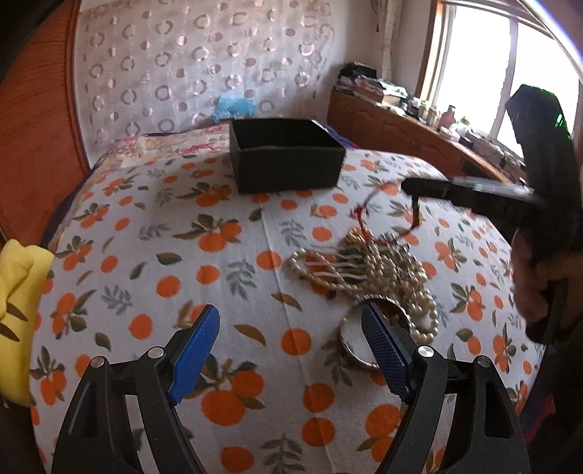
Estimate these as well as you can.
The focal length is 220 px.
Distance of the point at x=385, y=369 from the lens, in m? No need to be exact. Return JSON. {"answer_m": 0.07}
What's the camera depth reading for the point at x=119, y=232, in m? No need to be exact. Return JSON. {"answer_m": 0.19}
What's the distance to the point at x=377, y=252 from the camera position, in m? No need to be exact. Return JSON. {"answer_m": 0.19}
please estimate depth for the point at x=368, y=253
Use m. No need to be exact. Return JSON. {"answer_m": 0.19}
Quick one: the point at x=280, y=60 or the point at x=278, y=381, which is farther out from the camera? Return JSON. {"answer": "point at x=280, y=60"}
